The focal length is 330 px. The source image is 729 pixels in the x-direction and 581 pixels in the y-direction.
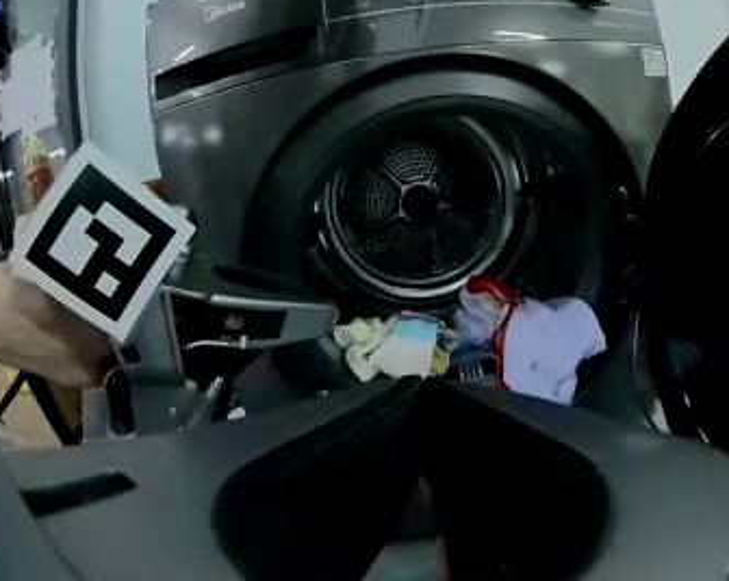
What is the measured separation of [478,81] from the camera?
25.5cm

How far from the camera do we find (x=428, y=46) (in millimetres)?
237

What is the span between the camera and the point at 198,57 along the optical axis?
26.5 cm

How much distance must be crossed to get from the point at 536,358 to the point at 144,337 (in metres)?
0.38

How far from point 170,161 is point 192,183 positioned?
0.04 m

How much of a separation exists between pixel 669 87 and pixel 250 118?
471 millimetres

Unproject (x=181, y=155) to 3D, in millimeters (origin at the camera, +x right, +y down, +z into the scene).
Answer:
(-191, -128, 303)

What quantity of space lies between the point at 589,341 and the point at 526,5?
377 mm

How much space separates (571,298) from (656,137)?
0.24 m

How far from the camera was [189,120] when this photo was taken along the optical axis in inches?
11.37

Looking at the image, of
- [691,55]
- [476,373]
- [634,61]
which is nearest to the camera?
[634,61]

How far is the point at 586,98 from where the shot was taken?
0.802 feet

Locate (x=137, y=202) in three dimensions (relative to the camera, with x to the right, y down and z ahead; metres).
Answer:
(-0.104, -0.035, 0.135)

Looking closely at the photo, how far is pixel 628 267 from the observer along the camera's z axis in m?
0.32

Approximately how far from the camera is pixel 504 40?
8.97 inches

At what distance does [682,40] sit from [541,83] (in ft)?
4.83

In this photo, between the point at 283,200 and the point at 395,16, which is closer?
the point at 395,16

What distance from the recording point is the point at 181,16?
25.1cm

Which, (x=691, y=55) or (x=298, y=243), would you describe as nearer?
(x=298, y=243)

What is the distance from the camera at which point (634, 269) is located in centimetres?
31.8

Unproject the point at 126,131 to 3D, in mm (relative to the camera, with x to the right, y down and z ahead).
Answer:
(-1132, -668, 1281)

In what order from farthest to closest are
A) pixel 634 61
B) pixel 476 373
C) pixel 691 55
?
pixel 691 55, pixel 476 373, pixel 634 61

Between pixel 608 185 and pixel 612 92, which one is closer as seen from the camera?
pixel 612 92
